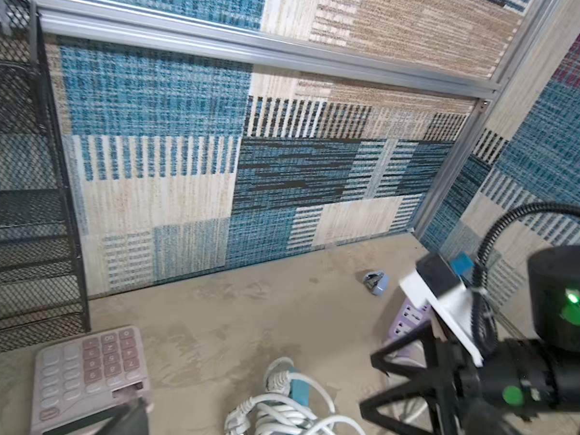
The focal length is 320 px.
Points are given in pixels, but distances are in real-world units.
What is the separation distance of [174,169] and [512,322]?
30.84 inches

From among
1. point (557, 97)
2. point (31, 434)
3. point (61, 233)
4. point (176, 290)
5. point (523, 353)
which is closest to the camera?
point (523, 353)

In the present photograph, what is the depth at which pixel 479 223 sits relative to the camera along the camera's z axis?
0.766 metres

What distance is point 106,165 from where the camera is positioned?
16.18 inches

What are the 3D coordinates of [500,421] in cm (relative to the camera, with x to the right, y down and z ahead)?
(5.0, 4.5, 7.2)

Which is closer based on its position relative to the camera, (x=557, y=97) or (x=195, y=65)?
(x=195, y=65)

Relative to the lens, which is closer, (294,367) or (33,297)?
(33,297)

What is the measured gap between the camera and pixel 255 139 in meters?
0.502

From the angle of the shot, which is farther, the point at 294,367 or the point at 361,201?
the point at 361,201

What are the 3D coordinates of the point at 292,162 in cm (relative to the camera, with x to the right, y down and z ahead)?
(0.5, -8.8, 56.2)

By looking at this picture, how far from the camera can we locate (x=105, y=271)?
49.0 cm

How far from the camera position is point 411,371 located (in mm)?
330

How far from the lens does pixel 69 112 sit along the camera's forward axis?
35.9 centimetres

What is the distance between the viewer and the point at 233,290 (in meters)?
0.587

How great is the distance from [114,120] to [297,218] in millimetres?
358

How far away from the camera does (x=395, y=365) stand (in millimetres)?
339

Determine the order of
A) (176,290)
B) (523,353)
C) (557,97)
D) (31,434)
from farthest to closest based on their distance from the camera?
(557,97) > (176,290) > (31,434) > (523,353)

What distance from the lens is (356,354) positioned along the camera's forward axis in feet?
1.774

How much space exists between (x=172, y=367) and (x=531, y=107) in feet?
2.647

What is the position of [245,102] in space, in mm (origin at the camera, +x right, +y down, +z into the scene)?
(-60, -147, 458)

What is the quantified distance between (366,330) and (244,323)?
0.225 meters

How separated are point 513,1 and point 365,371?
0.682m

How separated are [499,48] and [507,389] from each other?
2.146ft
